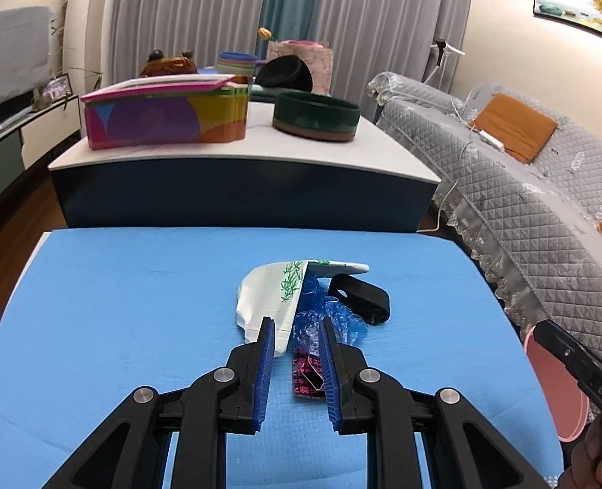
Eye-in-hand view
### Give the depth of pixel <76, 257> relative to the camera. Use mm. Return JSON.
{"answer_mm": 253}

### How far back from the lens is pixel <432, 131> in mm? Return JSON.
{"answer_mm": 1054}

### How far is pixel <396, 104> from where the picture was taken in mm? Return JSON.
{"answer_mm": 1357}

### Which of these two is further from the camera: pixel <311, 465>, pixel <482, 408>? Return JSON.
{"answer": "pixel <482, 408>"}

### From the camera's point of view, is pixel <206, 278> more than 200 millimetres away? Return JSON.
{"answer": true}

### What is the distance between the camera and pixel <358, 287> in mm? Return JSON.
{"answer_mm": 259}

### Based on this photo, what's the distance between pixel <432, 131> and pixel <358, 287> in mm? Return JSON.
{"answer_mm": 1128}

